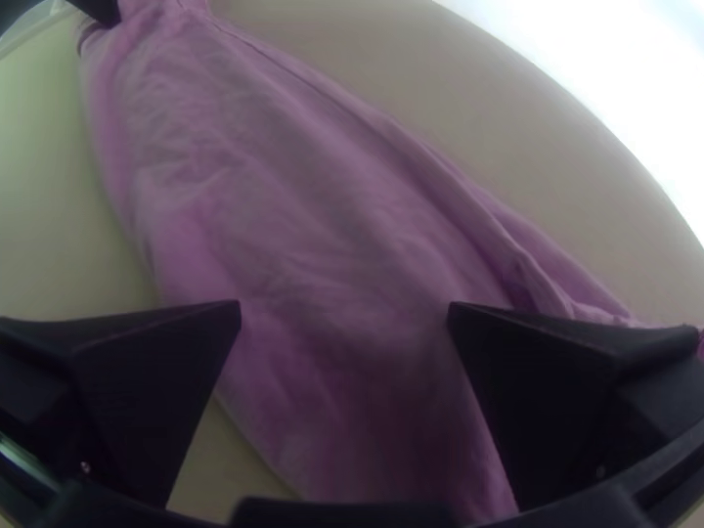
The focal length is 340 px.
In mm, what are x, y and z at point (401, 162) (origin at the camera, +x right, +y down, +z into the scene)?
(20, -40, 130)

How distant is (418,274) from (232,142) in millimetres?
88

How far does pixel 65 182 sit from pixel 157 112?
0.275ft

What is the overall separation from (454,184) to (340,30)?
186 millimetres

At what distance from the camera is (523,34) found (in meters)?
0.282

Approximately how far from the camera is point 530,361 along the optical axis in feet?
0.210

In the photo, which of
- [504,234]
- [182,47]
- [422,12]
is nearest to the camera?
[504,234]

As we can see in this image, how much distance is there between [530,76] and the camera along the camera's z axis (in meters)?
0.225

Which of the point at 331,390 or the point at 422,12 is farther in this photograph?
the point at 422,12

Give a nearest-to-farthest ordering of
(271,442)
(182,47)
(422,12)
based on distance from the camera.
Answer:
(271,442)
(182,47)
(422,12)

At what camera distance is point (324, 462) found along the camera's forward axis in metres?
0.089

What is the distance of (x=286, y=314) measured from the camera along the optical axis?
0.105 metres

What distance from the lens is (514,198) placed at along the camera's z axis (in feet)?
0.539

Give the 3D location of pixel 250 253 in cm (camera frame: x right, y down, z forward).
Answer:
(-3.4, -0.3, 10.8)

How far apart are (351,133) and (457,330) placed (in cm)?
8.8

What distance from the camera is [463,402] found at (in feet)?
0.319

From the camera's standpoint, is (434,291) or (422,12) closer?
(434,291)

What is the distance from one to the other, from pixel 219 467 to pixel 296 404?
0.046 metres

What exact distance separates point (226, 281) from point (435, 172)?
0.290 ft

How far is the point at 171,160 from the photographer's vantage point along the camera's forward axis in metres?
0.116

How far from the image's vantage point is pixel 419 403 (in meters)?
0.098

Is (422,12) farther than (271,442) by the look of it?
Yes

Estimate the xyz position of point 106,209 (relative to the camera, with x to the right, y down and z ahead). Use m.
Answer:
(-0.124, -0.024, 0.135)
